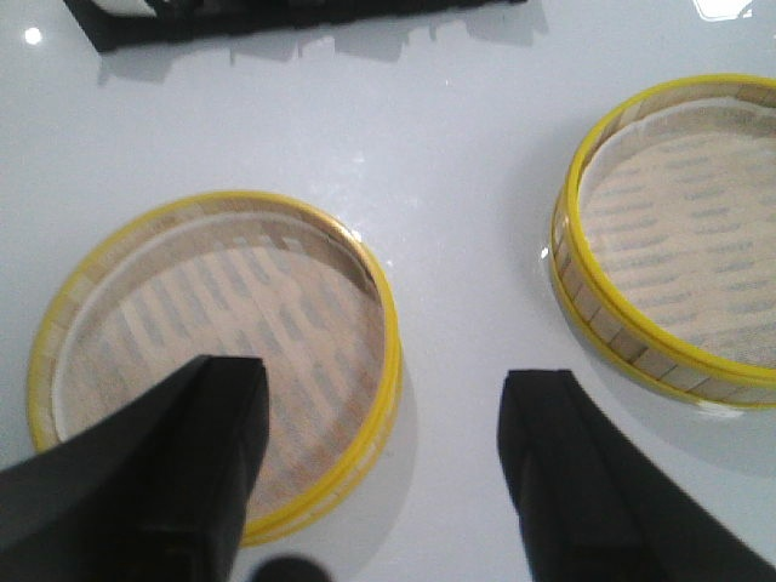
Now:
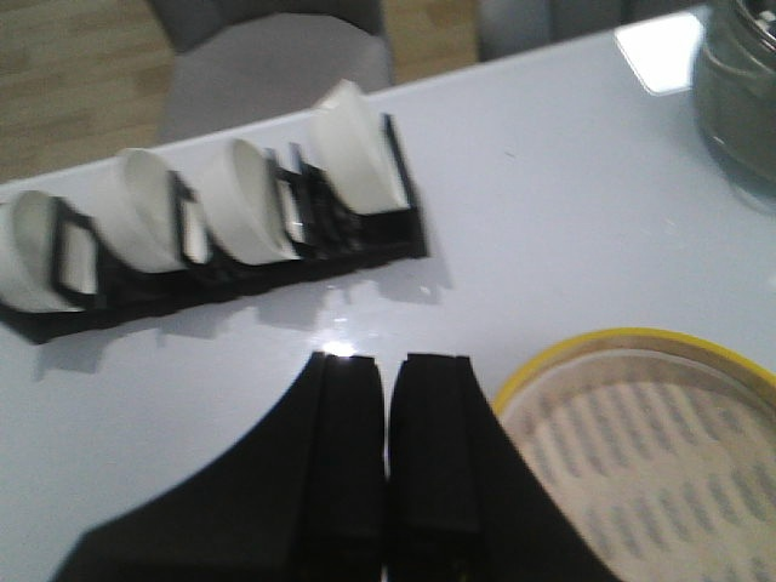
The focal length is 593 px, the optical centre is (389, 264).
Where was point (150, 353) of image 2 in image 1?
[224, 69]
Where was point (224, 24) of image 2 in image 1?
out of view
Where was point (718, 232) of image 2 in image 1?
out of view
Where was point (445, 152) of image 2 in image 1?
out of view
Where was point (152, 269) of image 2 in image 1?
out of view
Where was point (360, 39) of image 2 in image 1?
out of view
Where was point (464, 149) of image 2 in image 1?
out of view
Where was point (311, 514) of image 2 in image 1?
on the gripper
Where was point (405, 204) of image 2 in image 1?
out of view
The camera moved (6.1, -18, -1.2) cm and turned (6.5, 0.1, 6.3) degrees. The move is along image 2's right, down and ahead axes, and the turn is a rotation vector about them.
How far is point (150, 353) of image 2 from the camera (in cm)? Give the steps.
Match in image 1: (224, 69)
Lens distortion: small
Corrected for the turn = (224, 69) rotated by (-6.5, -0.1, -6.3) degrees = (211, 160)
Shift in y = 160 - 353 = -193 px
Pixels from centre = 160 - 264 = -104 px
Depth = (focal length * move down - pixels from centre * move ahead) / shift = (593 * (-18) - (-104) * (-1.2)) / (-193) = (-10674 - 124.8) / (-193) = -10798.8 / (-193) = 56.0 cm
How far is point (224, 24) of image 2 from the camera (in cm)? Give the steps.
Match in image 1: out of view, so can't triangulate
Depth by eye ~ 128.7 cm
